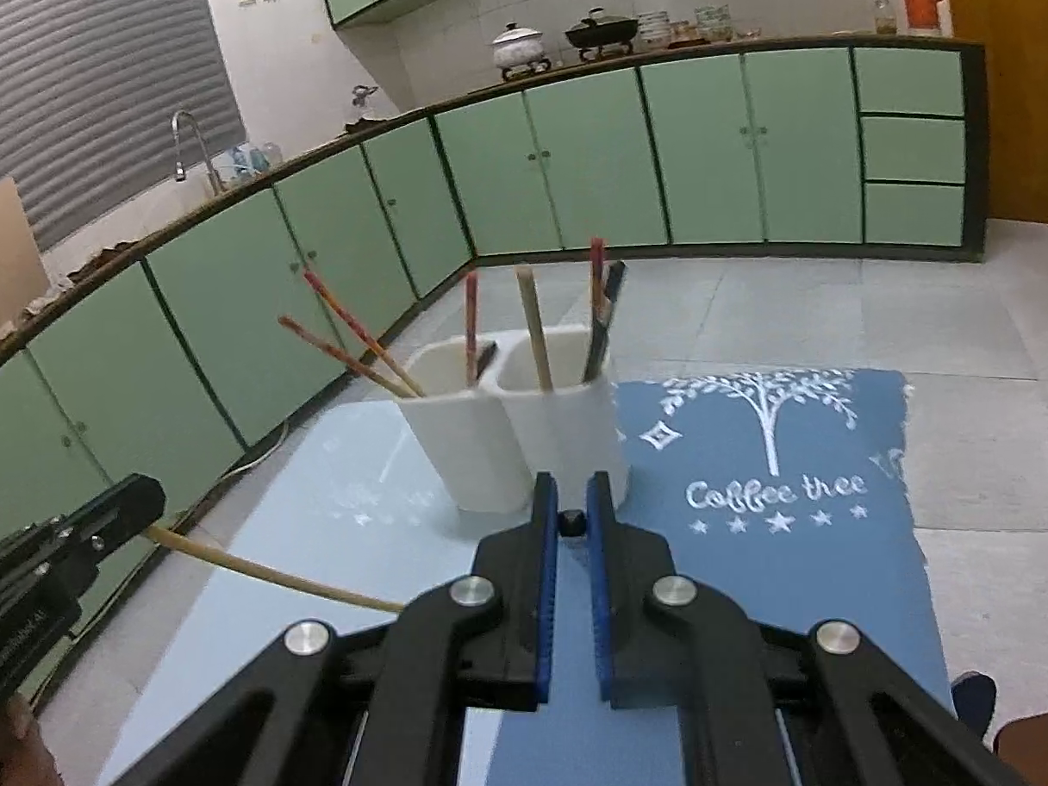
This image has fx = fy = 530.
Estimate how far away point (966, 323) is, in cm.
121.4
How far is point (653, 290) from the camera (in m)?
1.802
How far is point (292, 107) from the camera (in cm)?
196.6
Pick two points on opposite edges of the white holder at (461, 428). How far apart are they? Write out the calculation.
Physical size ≈ 14.2 cm
Opposite edges: (417, 352), (512, 511)
Apparent size = √((512 − 417)² + (511 − 352)²) = 185 px
